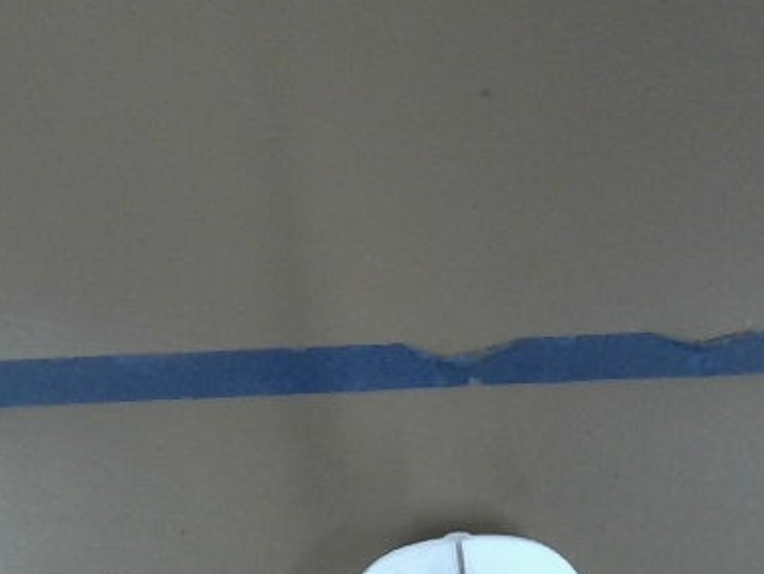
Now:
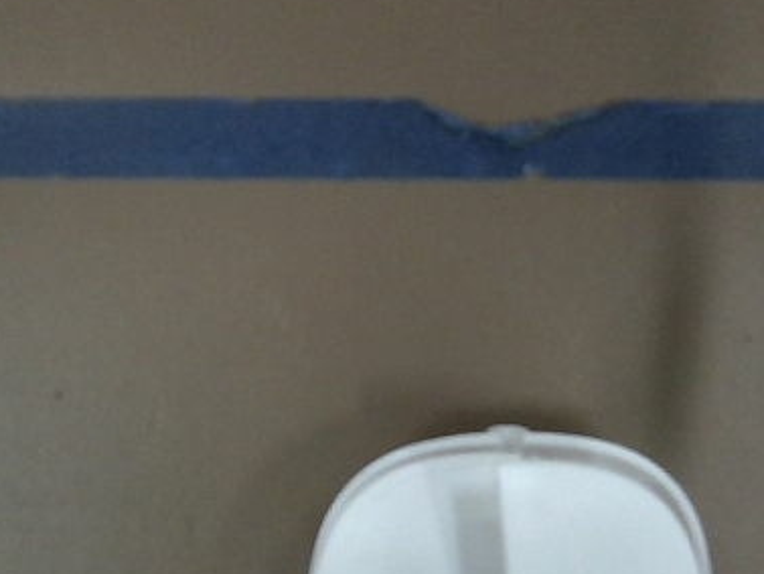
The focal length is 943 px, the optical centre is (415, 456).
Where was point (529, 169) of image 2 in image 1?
[472, 380]
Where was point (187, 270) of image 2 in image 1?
[265, 450]
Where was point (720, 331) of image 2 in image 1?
[598, 471]
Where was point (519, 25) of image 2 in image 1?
[461, 299]
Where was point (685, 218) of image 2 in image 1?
[569, 404]
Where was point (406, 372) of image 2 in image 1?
[403, 506]
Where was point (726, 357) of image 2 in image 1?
[603, 487]
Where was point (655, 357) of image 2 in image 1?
[559, 489]
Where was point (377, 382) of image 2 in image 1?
[385, 513]
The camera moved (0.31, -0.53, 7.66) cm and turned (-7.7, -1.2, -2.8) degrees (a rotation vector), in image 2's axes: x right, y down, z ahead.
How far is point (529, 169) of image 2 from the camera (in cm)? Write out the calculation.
Match in image 1: (472, 380)
Lens distortion: small
With the camera's turn undone = (472, 380) rotated by (7.7, 1.2, 2.8) degrees = (500, 254)
Disparity in y = 254 - 169 = 85 px
Pixels from centre = 254 - 456 = -202 px
Depth = (focal length * move down - pixels from centre * move ahead) / disparity = (943 * (-0.53) - (-202) * 7.66) / 85 = (-499.79 - (-1547.32)) / 85 = 1047.53 / 85 = 12.3 cm
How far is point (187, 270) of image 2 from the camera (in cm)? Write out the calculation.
Match in image 1: (265, 450)
Lens distortion: small
With the camera's turn undone = (265, 450) rotated by (7.7, 1.2, 2.8) degrees = (287, 316)
Disparity in x = 287 - 187 = 100 px
Pixels from centre = 287 - 415 = -128 px
Depth = (focal length * move right - pixels from centre * move ahead) / disparity = (943 * 0.31 - (-128) * 7.66) / 100 = (292.33 - (-980.48)) / 100 = 1272.81 / 100 = 12.7 cm
